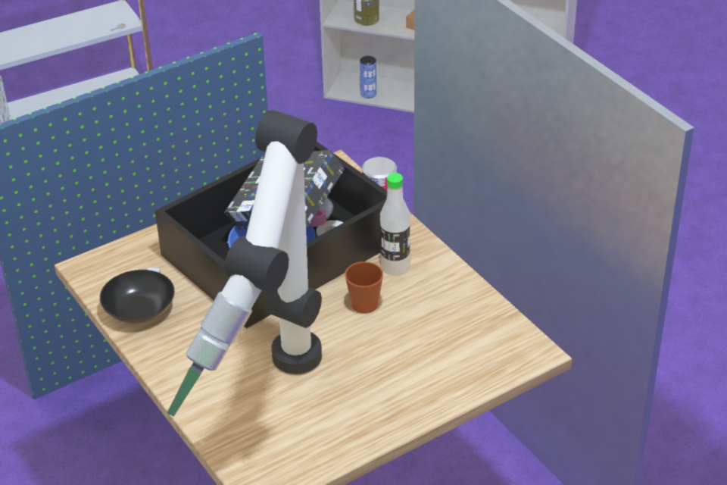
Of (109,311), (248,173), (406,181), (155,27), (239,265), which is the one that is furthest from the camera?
(155,27)

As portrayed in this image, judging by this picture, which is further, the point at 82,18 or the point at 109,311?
the point at 82,18

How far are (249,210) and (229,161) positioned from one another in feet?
2.340

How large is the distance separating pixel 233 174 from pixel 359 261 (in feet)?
1.069

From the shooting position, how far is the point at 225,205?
10.343 ft

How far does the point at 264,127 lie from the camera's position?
2.524 m

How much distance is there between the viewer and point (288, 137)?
8.218 ft

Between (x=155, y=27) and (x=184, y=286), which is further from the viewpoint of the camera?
(x=155, y=27)

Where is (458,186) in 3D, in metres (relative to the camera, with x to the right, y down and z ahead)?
(0.220, -0.129, 3.429)

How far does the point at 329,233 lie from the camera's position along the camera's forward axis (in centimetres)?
297.2

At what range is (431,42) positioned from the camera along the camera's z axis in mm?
3292

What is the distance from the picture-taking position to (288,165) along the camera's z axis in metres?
2.505

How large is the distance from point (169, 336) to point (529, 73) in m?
0.896

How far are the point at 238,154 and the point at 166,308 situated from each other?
2.803 feet

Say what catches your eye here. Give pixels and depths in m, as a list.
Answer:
- bottle (394, 229): 2.974 m
- bowl (137, 295): 3.013 m

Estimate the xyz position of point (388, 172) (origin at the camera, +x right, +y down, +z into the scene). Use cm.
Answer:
(5.2, -14.8, 314.1)

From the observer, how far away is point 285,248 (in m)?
2.666

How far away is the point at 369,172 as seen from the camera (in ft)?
10.309
